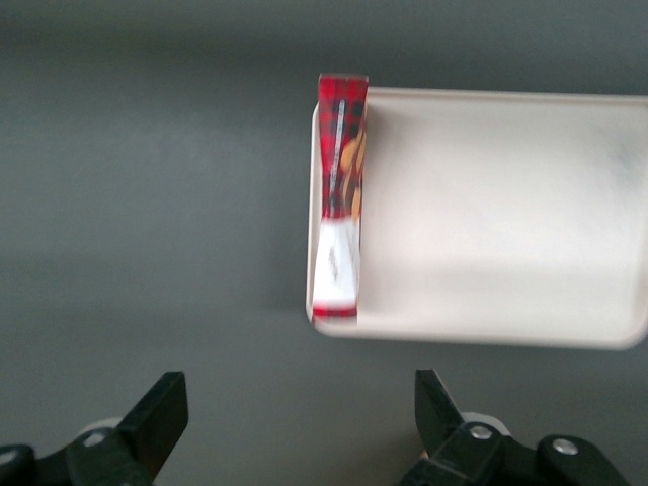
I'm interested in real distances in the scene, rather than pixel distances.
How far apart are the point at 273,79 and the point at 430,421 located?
387mm

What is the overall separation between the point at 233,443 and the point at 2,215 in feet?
1.25

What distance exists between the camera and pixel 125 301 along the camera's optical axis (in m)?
0.46

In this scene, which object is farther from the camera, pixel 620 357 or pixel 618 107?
pixel 620 357

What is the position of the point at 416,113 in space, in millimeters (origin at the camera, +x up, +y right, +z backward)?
(143, 95, -415)

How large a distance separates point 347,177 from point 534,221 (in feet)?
0.75

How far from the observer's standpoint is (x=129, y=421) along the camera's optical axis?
0.12 metres

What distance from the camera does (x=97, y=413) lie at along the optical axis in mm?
479

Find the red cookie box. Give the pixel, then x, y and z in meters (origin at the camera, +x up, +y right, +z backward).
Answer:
(339, 197), at (0.042, 0.011, -0.331)

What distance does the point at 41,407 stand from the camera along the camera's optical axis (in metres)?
0.48

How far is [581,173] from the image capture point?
0.42m

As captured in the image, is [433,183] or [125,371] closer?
[433,183]

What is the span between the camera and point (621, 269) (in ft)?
1.40

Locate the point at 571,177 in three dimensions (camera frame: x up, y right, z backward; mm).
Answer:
(76, 262, -417)

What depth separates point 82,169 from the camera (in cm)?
43.9

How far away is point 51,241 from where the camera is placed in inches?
17.80

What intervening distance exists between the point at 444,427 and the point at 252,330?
368 mm

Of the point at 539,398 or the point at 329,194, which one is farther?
the point at 539,398
